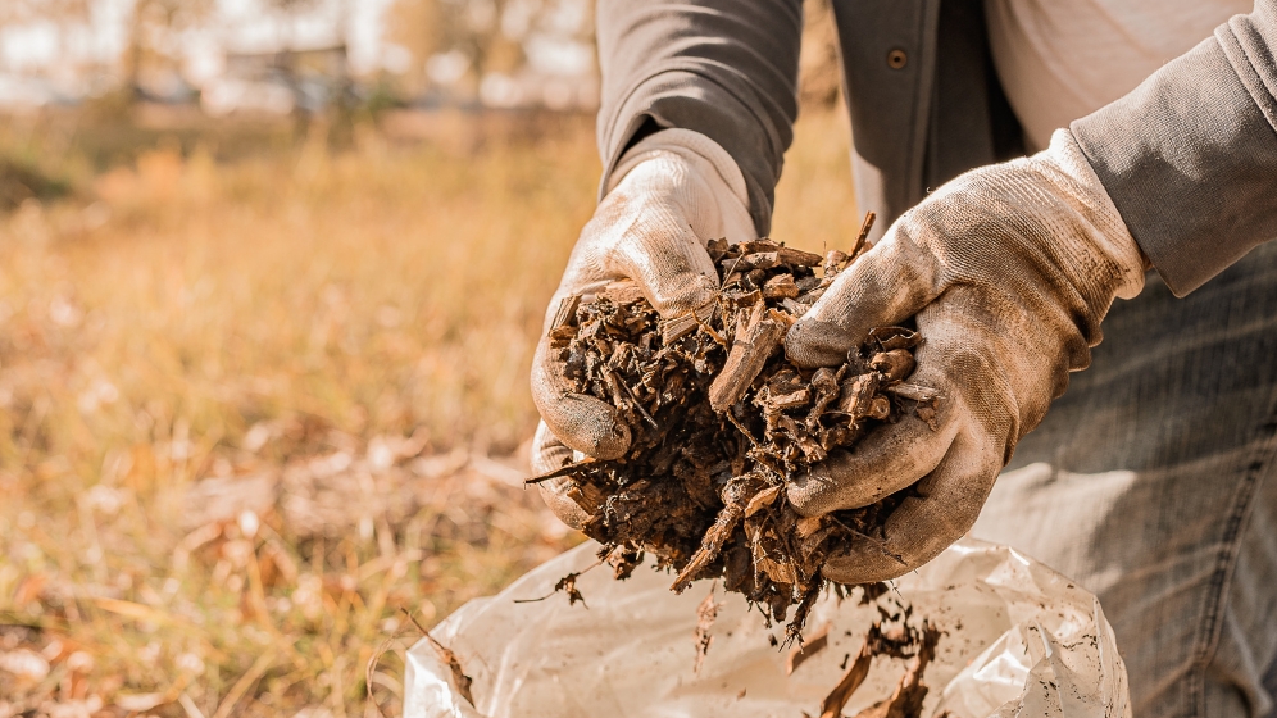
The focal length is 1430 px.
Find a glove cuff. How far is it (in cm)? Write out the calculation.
Position in the image: (1096, 212)
Edges: (1053, 135), (1141, 290)
Size in the image = sqrt((1141 - 1053)**2 + (290 - 135)**2) = 178 px
Real size ~ 7.6 cm
Depth = focal length * real size / size in the image = 1430 * 7.6 / 178 = 61.1 cm
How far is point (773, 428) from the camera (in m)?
0.594
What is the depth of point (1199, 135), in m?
0.594
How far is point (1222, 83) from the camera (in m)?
0.592
